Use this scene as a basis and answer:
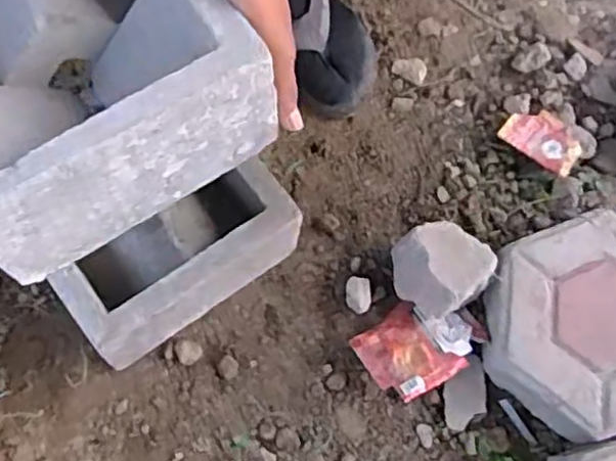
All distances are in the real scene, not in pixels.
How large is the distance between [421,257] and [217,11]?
1.033 ft

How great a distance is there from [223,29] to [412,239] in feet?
1.007

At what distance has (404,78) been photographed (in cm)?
76.8

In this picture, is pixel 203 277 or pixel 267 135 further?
pixel 203 277

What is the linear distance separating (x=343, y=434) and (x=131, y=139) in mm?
359

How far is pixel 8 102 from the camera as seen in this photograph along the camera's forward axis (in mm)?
434

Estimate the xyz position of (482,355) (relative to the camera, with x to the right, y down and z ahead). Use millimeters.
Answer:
(169, 121, 657)

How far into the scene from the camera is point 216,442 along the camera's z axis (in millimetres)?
615

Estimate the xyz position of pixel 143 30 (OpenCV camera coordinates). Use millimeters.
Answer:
(-105, -128, 448)

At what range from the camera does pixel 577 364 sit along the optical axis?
2.048ft

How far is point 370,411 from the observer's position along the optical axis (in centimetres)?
63.8

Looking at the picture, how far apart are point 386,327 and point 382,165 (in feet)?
0.598

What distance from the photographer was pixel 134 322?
1.801 feet

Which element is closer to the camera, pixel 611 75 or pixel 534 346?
pixel 534 346

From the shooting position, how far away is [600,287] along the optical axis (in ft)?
2.131

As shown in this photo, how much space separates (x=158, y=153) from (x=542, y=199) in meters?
0.464

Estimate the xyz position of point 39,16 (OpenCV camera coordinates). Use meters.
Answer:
(-0.163, -0.129, 0.424)

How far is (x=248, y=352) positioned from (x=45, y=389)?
0.181 m

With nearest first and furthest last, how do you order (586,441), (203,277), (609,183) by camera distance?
1. (203,277)
2. (586,441)
3. (609,183)

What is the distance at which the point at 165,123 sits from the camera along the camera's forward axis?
40.4cm

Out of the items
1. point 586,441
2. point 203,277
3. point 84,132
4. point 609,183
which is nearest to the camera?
point 84,132

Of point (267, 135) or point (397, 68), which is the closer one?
point (267, 135)

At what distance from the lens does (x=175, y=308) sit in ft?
1.890
